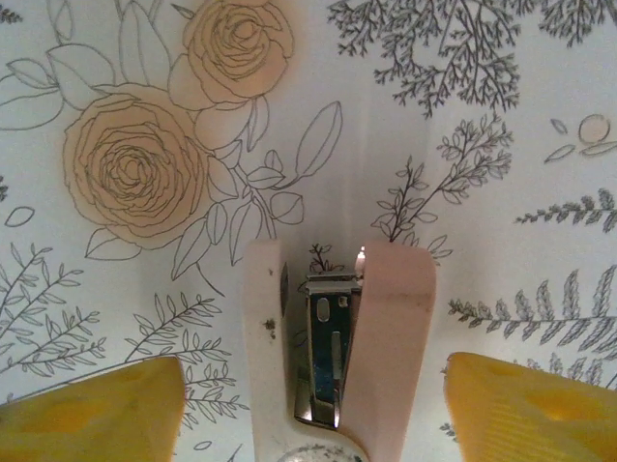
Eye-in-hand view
<question>How much distance separates the camera from the pale-pink plastic stapler near column 396, row 328?</question>
<answer>Looks like 7.8 cm.</answer>
<question>How much distance separates the camera from pixel column 5, row 187?</question>
<answer>Looks like 10.1 cm.</answer>
<question>How much distance separates the camera from pixel column 576, row 287?</question>
<answer>Looks like 9.9 cm.</answer>
<question>How much distance separates the camera from pixel column 6, row 205?</question>
<answer>Looks like 10.2 cm.</answer>
<question>How much distance separates the camera from pixel column 326, row 149?</question>
<answer>Looks like 9.5 cm.</answer>
<question>How much distance separates the camera from pixel column 73, row 17?</question>
<answer>Looks like 9.2 cm.</answer>
<question>distance camera pixel column 313, row 407</question>
<answer>Roughly 8.9 cm.</answer>
